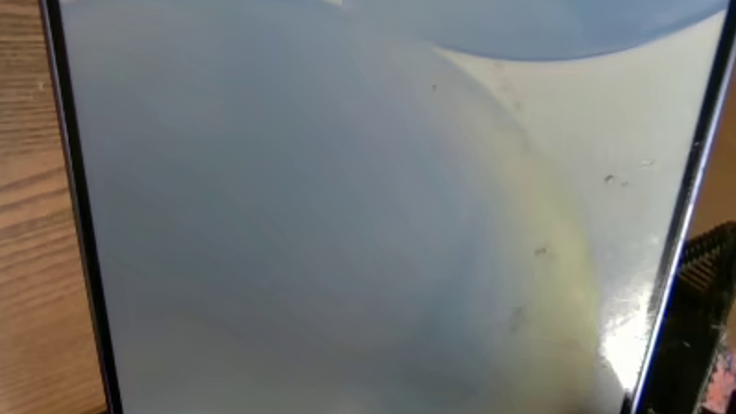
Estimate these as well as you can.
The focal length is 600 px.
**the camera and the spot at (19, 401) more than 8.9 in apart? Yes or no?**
Yes.

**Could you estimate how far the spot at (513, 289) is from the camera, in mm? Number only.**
82

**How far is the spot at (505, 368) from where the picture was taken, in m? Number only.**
0.086

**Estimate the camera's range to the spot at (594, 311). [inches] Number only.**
3.3

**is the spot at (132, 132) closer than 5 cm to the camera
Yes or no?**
No.

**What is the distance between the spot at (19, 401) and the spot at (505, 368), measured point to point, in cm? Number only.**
30.9

